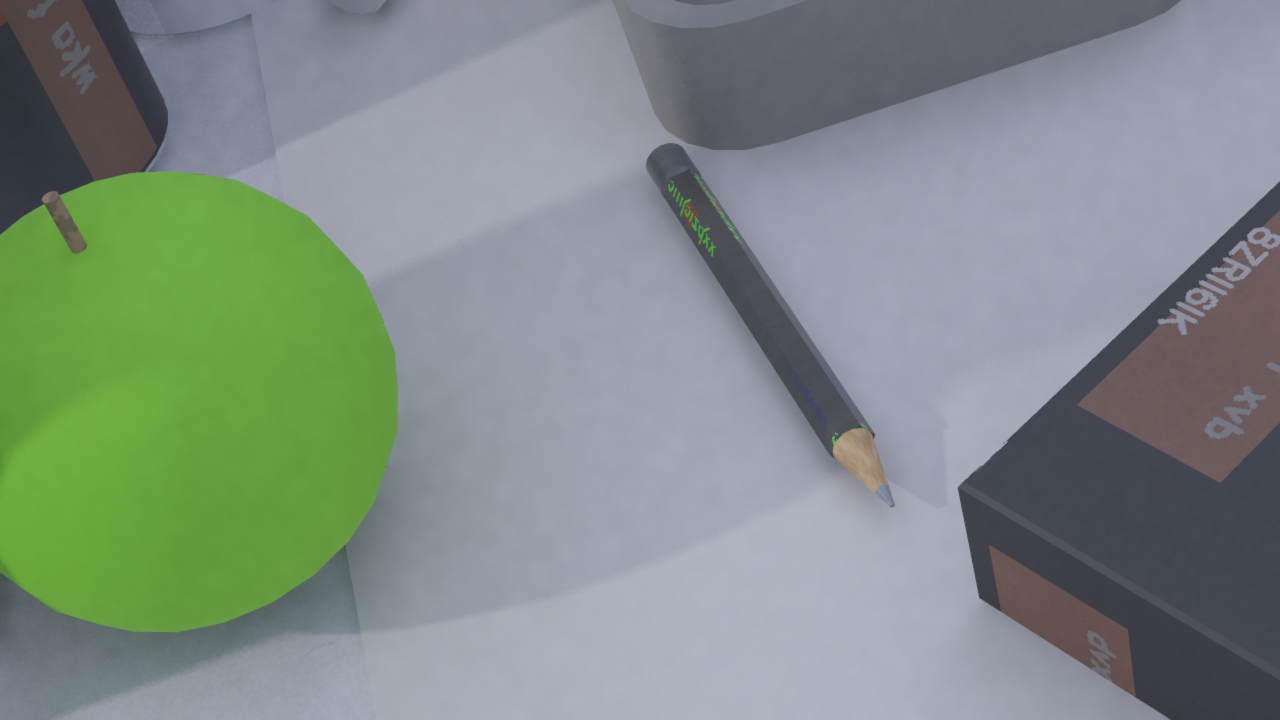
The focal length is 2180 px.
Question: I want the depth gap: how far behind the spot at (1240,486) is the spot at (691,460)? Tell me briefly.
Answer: Roughly 6.3 centimetres farther from the camera.

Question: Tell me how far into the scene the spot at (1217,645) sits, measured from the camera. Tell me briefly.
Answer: Roughly 27.7 centimetres.

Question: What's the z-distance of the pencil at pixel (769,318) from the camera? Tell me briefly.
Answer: Estimated at 36.3 centimetres.

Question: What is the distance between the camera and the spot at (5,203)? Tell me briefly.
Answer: About 42.4 centimetres from the camera.

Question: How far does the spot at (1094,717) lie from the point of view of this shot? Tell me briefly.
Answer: Estimated at 30.5 centimetres.

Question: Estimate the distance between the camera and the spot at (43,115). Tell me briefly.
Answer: Somewhere near 41.4 centimetres.

